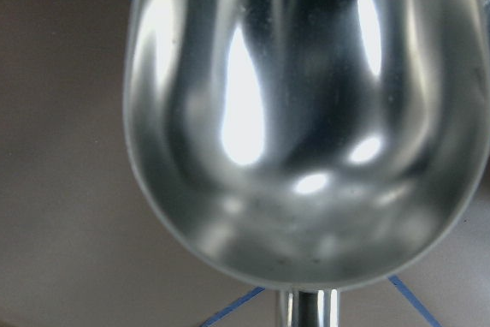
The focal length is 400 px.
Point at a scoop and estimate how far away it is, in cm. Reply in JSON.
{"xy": [308, 130], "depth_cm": 12.0}
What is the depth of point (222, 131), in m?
0.121
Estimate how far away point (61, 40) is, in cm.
27.3
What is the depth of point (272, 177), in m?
0.119
